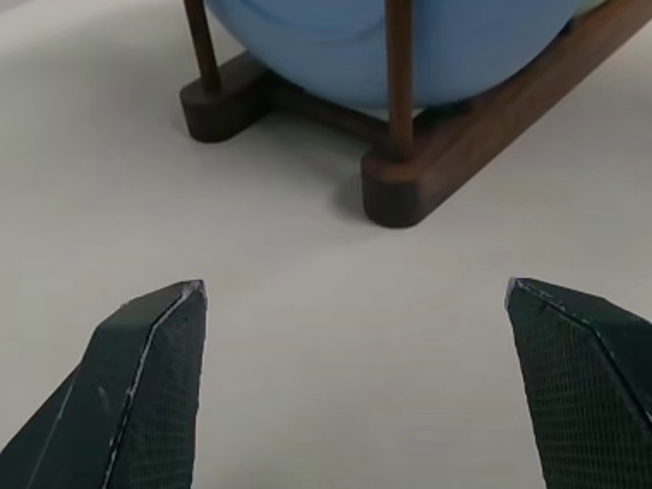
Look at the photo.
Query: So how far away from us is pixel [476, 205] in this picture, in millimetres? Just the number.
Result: 230
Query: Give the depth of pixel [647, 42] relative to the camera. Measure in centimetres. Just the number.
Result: 30.7
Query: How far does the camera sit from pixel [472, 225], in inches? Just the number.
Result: 8.8
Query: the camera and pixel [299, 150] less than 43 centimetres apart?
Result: Yep.
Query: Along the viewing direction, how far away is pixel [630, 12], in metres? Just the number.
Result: 0.302
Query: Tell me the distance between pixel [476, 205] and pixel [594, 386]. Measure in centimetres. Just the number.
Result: 15.9
